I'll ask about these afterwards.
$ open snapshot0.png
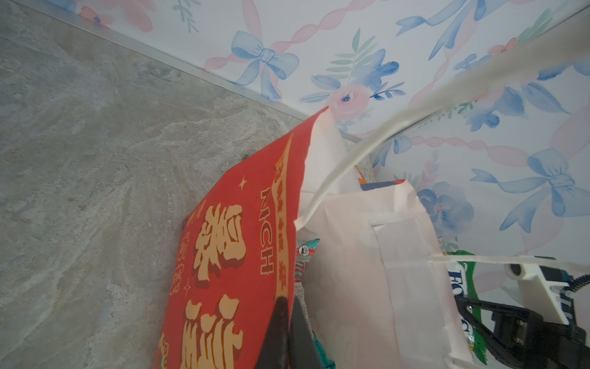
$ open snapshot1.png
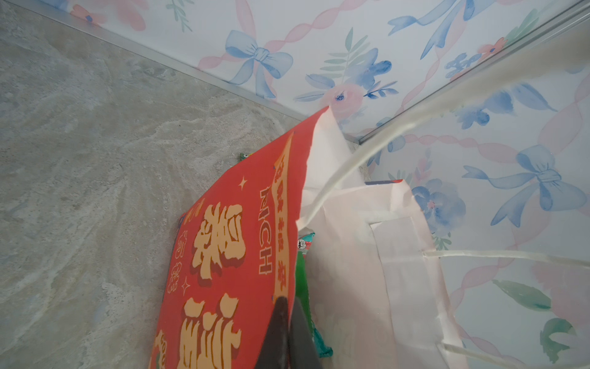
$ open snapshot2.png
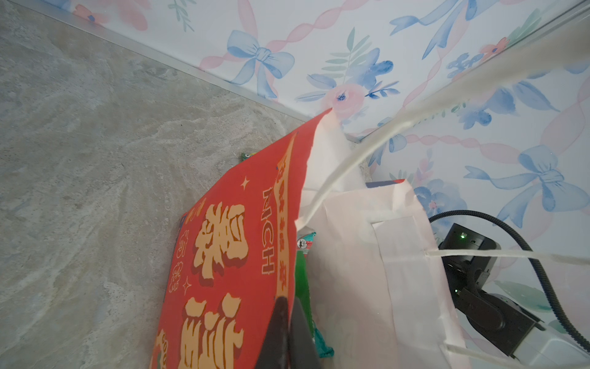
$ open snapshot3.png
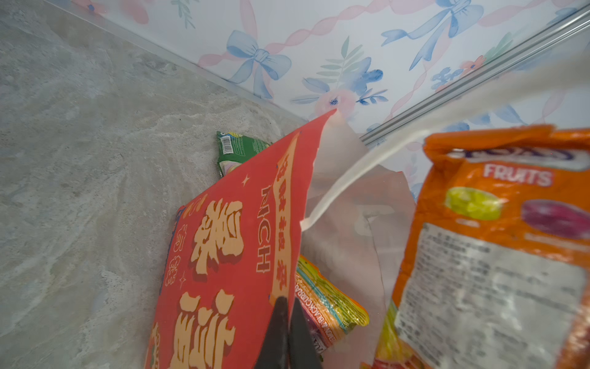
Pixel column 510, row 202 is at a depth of 6.6 centimetres.
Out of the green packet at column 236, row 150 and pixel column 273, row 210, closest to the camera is pixel column 273, row 210.
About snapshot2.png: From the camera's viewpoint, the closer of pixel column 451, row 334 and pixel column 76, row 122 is pixel column 451, row 334.
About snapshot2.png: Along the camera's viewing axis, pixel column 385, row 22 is 40.9 centimetres out.
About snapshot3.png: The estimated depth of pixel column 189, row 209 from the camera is 23.8 centimetres.
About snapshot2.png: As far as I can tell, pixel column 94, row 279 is 22.9 centimetres from the camera.
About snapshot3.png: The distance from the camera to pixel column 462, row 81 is 58.6 centimetres.
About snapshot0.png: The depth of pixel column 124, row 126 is 29.3 centimetres.
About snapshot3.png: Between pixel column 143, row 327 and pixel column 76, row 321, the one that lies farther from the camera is pixel column 143, row 327.
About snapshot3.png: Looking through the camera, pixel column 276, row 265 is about 9.4 centimetres away.
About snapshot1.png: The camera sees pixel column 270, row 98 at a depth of 53.3 centimetres.
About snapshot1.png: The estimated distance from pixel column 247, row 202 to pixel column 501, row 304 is 69.3 centimetres.
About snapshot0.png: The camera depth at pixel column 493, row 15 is 41.9 centimetres.
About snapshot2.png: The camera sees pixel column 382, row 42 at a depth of 44.8 centimetres.
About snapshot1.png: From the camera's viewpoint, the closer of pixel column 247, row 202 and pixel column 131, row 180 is pixel column 247, row 202.
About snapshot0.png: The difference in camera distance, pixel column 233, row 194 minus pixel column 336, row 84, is -37.0 centimetres.
